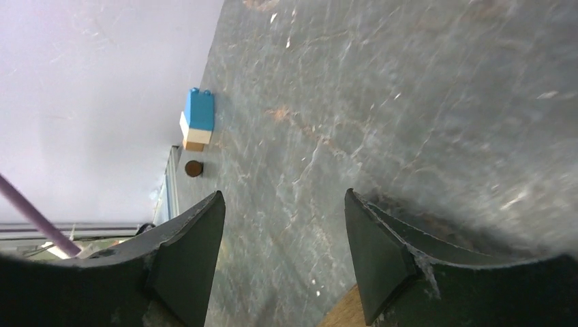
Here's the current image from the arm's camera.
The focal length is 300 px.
Q: Looking at the image, does the small blue-and-wood block at x=199, y=108 sit to the right of the end effector? Reply YES or NO.
A: NO.
Q: What is the distance between the camera and the small blue-and-wood block at x=199, y=108 (centimetres)?
A: Roughly 39.2 centimetres.
